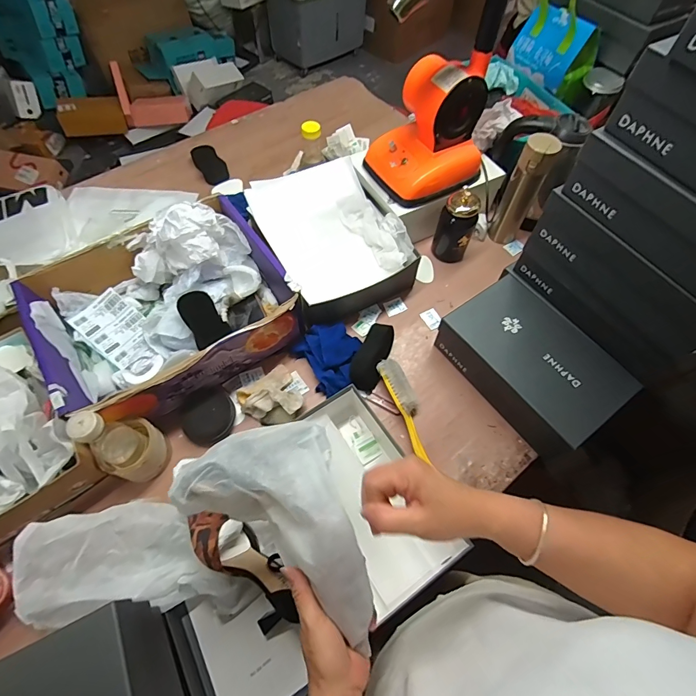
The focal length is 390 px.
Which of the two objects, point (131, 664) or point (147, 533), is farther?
point (147, 533)

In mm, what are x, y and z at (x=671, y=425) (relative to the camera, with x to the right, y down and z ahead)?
(716, 172, 868)

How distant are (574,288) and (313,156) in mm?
622

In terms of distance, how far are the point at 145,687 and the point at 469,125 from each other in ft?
3.254

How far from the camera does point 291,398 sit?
0.702 metres

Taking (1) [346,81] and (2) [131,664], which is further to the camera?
(1) [346,81]

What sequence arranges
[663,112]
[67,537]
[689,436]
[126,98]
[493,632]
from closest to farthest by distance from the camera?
[493,632] < [663,112] < [67,537] < [689,436] < [126,98]

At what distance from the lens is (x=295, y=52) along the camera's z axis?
234.3cm

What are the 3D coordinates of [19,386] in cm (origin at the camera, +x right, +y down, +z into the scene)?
(-48.9, 5.8, 58.5)

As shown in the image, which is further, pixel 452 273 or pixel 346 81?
pixel 346 81

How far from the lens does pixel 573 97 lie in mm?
987

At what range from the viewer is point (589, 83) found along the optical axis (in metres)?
0.963

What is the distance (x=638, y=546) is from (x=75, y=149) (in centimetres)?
270.8

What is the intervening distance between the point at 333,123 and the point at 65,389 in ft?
3.351

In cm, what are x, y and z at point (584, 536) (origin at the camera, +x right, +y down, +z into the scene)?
(20.9, 16.6, 34.6)

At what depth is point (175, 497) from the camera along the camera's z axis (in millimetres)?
403

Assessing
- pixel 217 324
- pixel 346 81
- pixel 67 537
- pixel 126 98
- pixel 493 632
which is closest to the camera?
pixel 493 632

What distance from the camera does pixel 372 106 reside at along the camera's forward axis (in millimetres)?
1189

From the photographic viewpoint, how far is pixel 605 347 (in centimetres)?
68.0

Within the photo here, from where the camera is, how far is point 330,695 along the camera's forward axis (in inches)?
13.93

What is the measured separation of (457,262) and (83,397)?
774 millimetres

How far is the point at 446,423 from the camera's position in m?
0.729

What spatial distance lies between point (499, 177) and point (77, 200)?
1024mm
